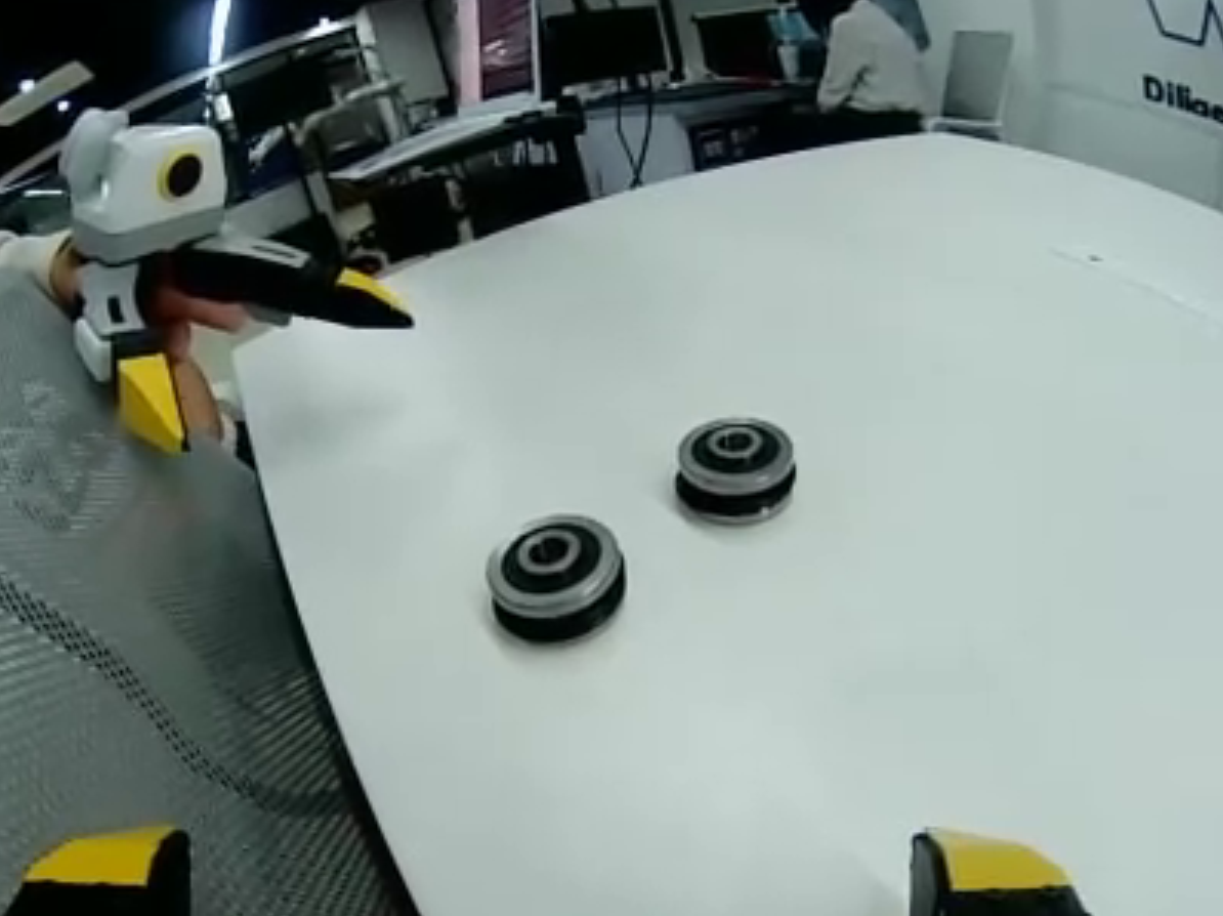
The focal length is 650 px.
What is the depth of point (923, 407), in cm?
24.2
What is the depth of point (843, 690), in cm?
15.8
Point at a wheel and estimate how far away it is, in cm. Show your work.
Location: (560, 576)
Edge pixels: (489, 602), (623, 557)
Size in pixels = √((623 - 489)² + (602 - 557)²) = 141 px
True size ≈ 4.3 cm
Depth = focal length · true size / size in pixels = 650 · 4.3 / 141 = 19.8 cm
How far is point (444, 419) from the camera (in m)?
0.330
